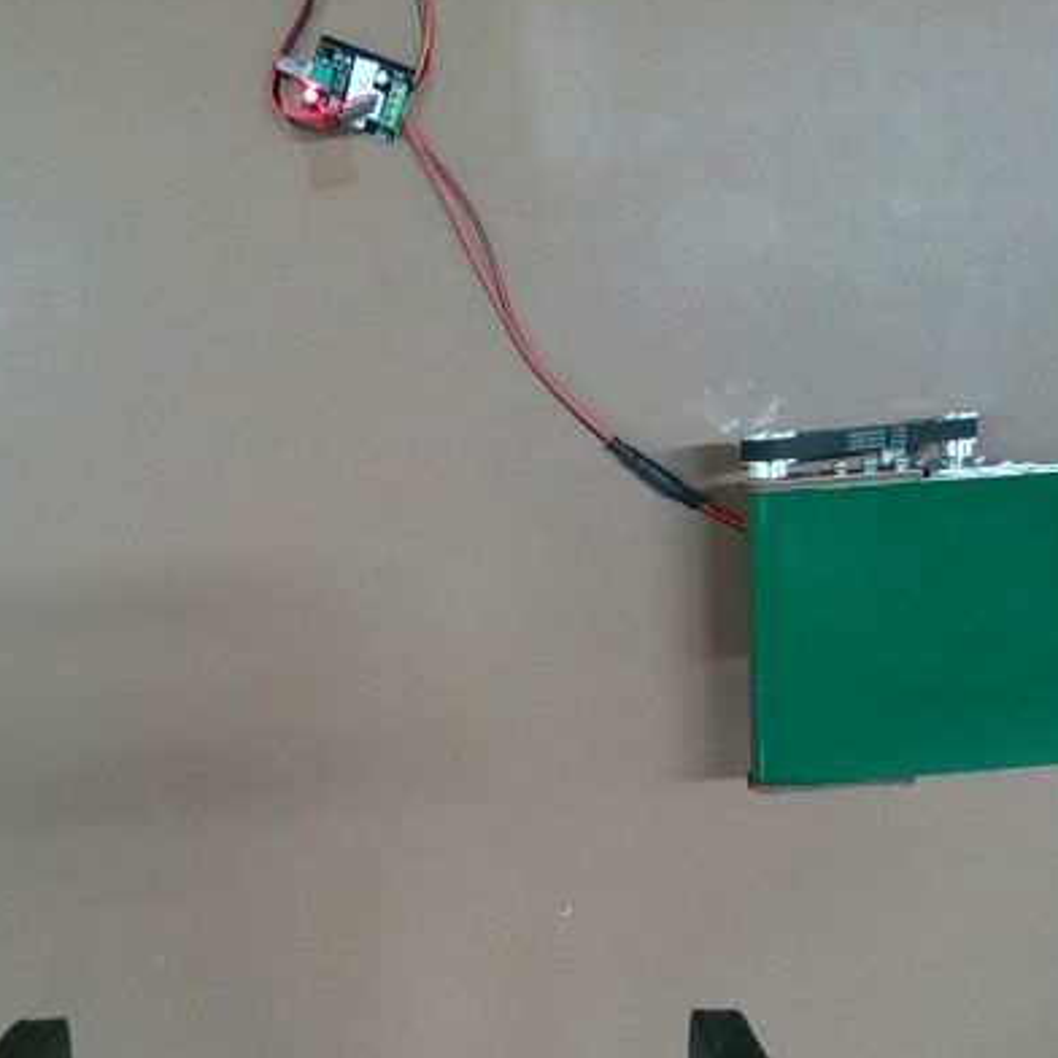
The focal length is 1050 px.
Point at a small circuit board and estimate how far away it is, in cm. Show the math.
Position in the image: (357, 79)
Edge pixels: (311, 71), (404, 107)
Size in the image = sqrt((404 - 311)^2 + (107 - 71)^2) = 100 px
Physical size ≈ 4.8 cm
Depth = focal length * physical size / size in the image = 1050 * 4.8 / 100 = 50.4 cm
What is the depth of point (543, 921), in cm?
62.9
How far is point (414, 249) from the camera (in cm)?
53.4
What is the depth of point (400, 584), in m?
0.58
